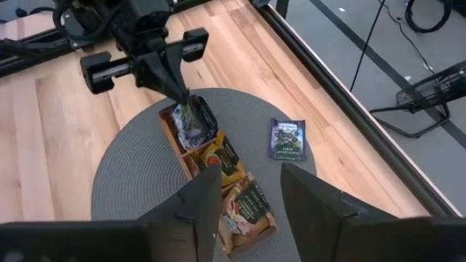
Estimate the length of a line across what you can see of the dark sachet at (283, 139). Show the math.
Actual size ≈ 6.3 cm
Edge pixels: (269, 138), (305, 141)
Size in the image = √((305 - 269)² + (141 - 138)²) = 36 px
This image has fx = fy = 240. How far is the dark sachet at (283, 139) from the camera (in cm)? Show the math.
Distance from the camera = focal length × actual size / size in the image = 240 × 6.3 / 36 = 42.0 cm
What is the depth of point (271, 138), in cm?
41.4
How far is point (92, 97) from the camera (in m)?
0.479
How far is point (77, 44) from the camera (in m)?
0.514
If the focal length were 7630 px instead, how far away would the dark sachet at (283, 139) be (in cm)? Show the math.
Distance from the camera = focal length × actual size / size in the image = 7630 × 6.3 / 36 = 1335.2 cm
